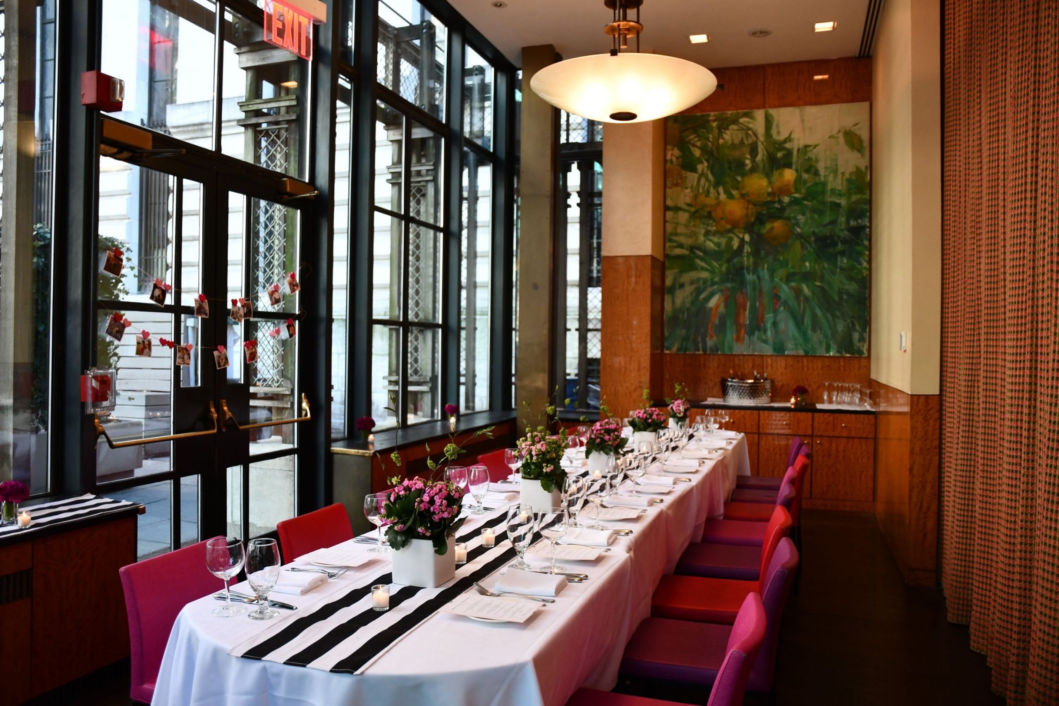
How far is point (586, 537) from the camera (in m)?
3.18
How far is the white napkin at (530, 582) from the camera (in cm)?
255.7
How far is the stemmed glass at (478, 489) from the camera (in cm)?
320.9
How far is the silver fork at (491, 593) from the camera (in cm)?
249.6
